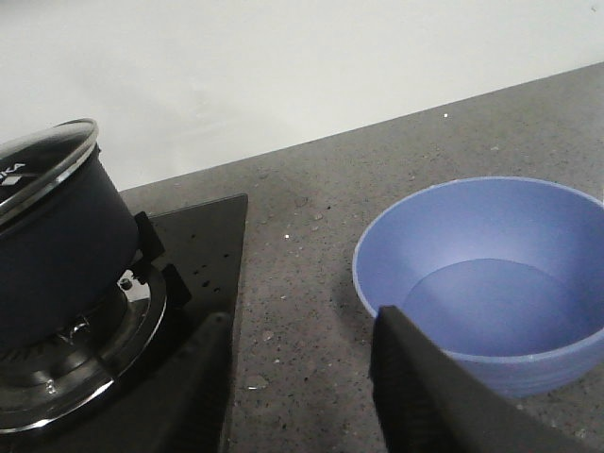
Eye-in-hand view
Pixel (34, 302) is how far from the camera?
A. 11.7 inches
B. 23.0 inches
A. 11.7 inches
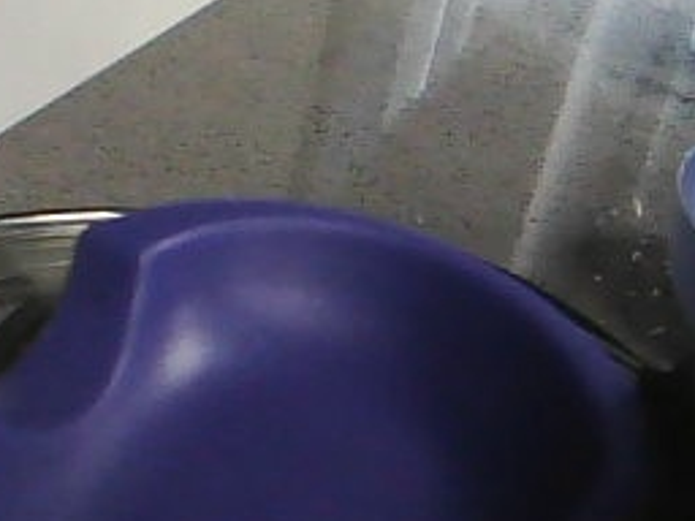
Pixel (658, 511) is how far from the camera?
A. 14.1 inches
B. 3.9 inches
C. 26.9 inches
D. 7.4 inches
B. 3.9 inches
